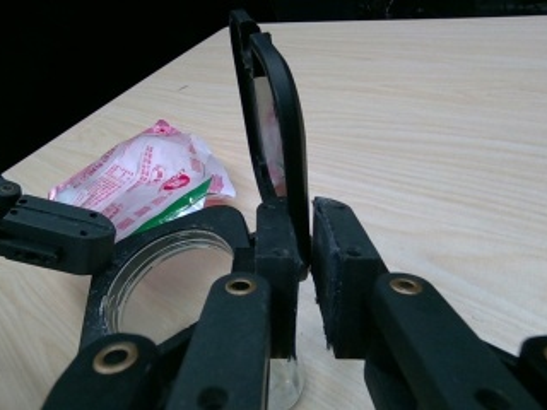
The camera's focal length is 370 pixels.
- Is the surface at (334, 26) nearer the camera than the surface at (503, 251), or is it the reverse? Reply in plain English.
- Pretty sure it's the surface at (503, 251).
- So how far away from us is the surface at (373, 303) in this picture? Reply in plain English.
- About 71 mm from the camera.
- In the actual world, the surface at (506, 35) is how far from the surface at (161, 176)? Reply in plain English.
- It's about 384 mm.
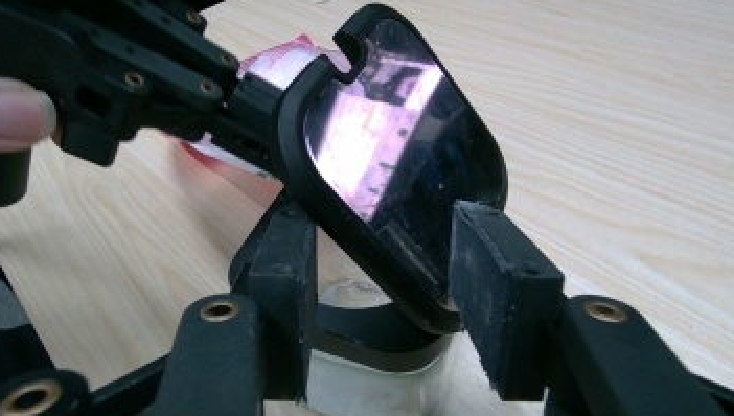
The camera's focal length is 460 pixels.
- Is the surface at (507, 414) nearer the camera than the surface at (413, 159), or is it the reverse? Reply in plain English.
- Pretty sure it's the surface at (413, 159).
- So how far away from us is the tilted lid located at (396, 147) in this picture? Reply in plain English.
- About 119 mm from the camera.
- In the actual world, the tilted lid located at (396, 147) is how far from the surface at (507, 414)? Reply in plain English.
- It's about 134 mm.
